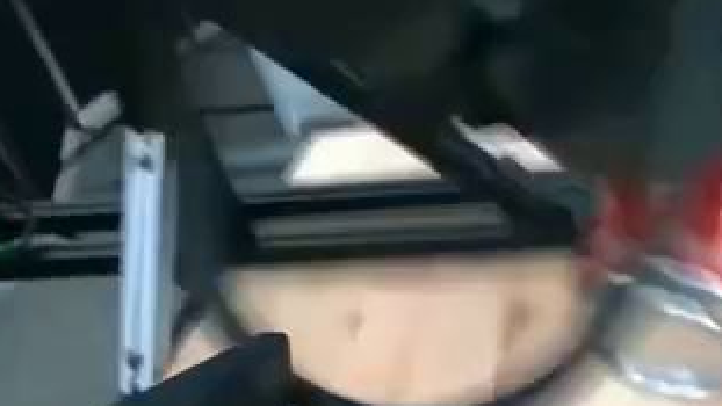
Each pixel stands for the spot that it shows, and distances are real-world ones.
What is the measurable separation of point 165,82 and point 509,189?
0.21 metres

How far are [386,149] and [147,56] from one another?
212 millimetres

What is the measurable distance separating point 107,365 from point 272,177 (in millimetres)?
172

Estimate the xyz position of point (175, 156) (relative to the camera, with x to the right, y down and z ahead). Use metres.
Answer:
(-0.109, -0.028, 0.480)

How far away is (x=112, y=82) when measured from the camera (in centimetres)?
45.9

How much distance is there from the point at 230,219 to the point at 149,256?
0.213 feet

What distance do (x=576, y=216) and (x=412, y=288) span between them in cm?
10.9

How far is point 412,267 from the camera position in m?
0.47

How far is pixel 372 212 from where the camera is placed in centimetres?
51.6

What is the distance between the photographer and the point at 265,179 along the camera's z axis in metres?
0.58

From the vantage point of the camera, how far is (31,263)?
58.6 cm

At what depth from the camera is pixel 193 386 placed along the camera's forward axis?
8.7cm

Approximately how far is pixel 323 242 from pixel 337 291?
4.0 centimetres

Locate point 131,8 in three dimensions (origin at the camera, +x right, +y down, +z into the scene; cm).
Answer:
(-12.1, -10.5, 43.3)

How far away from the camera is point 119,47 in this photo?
1.452 feet

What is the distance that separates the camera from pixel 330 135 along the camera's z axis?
64.9 centimetres

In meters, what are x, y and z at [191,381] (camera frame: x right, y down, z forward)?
(-0.019, 0.020, 0.089)

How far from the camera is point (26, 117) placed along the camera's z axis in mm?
2525
